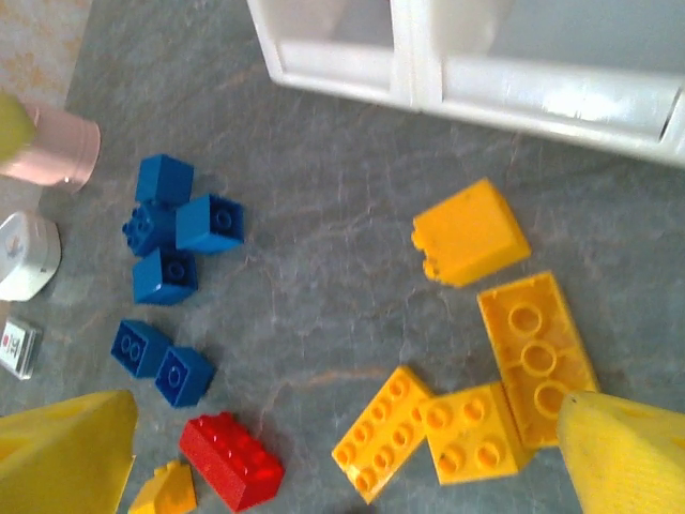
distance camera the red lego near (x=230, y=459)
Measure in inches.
Approximately 9.5 in

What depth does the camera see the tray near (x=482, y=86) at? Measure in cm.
Approximately 18.2 cm

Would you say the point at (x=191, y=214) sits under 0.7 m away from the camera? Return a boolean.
True

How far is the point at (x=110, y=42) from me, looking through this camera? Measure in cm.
Approximately 52.8 cm

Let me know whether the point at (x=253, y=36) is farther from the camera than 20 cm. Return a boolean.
True

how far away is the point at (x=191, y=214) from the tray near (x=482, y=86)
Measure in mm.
Approximately 214 mm

